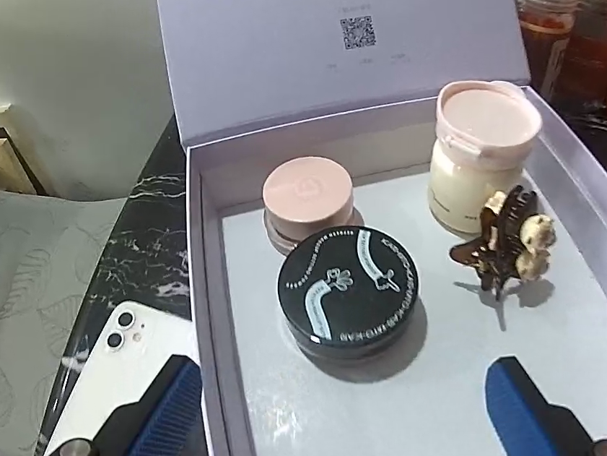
Operator: To make space for a caption beside the bear charm, away from the white phone, should the image be padded on the left or right edge?
Robot: Right.
Operator: As a shutter curtain closes across the frame starting from the right, which is hidden last, the white phone or the bear charm?
Robot: The white phone.
Operator: With a dark bar growing down from the image's top, would the bear charm stay uncovered longer than the white phone?
Robot: No.
Operator: If the photo is cropped starting at the upper edge, would the white phone be removed before the bear charm?
Robot: No.
Operator: To grab the open pale lilac gift box near (591, 179), should the gripper move toward the right or left side of the image?
Robot: Right.
Operator: Suppose a caption reads 'the pink-lidded jar near (307, 195) appears on the right side of the pink cap near (479, 157)'. Is the caption correct?
Robot: No.
